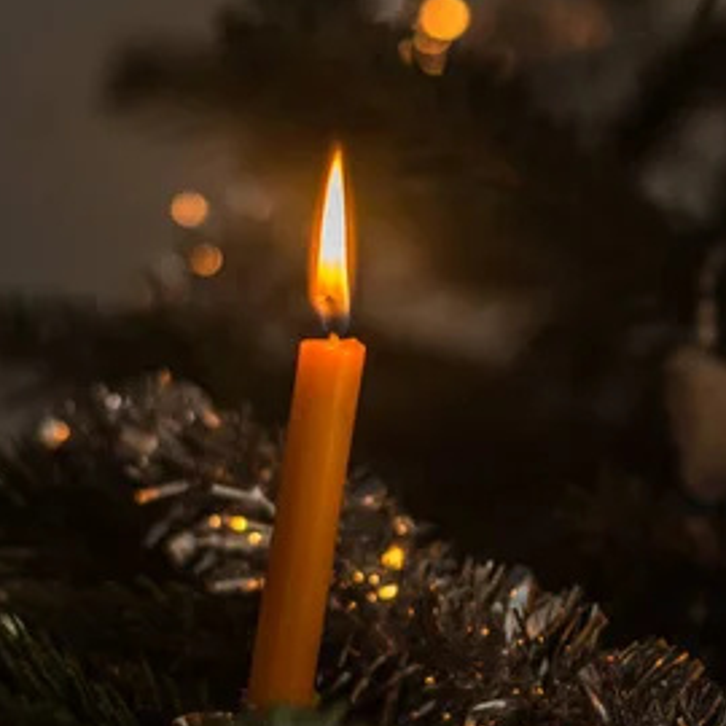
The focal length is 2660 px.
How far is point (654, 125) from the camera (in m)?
0.713
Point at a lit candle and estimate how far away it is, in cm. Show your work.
Location: (310, 474)
Opposite edges: (283, 700), (337, 151)
Size in pixels = √((337 - 283)² + (700 - 151)²) = 552 px
Real size ≈ 9.4 cm
Distance = focal length · real size / size in pixels = 2660 · 9.4 / 552 = 45.3 cm
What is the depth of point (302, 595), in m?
0.450
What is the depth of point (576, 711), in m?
0.469
